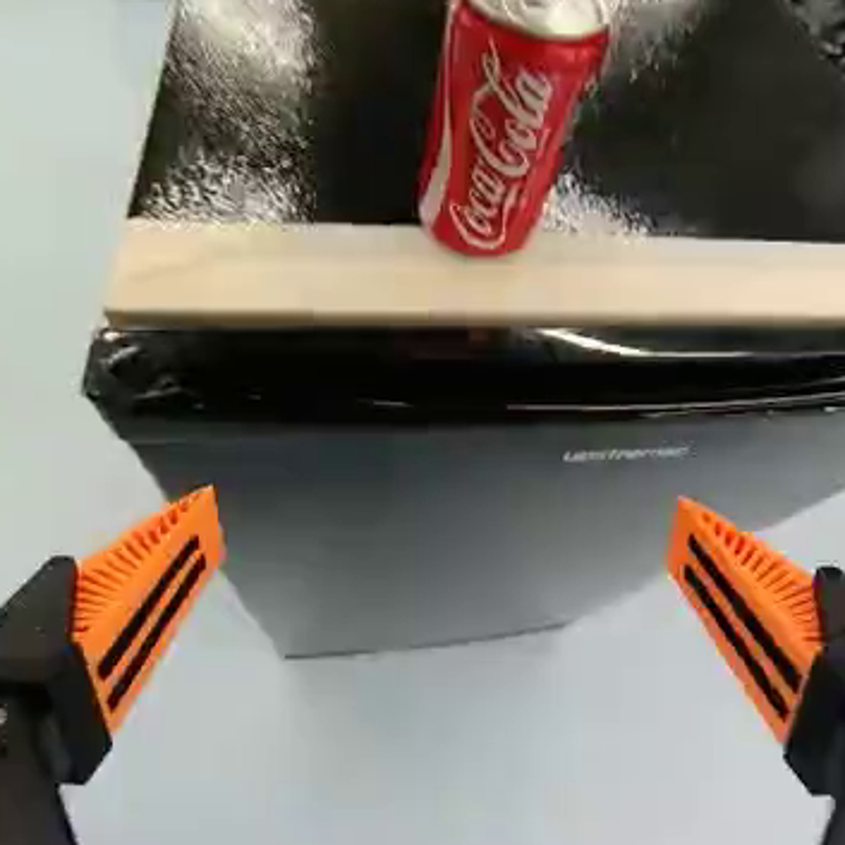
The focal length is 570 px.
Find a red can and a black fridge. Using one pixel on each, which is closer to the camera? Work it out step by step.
Red can: pixel (513, 111), depth ~ 20.5 cm
Black fridge: pixel (456, 501), depth ~ 34.0 cm
Compare the depths: 20.5 < 34.0
Closer to the camera: red can
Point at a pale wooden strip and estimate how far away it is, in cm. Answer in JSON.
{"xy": [286, 269], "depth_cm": 25.2}
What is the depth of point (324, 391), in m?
0.241
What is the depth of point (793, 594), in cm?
13.1
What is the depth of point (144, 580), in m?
0.137
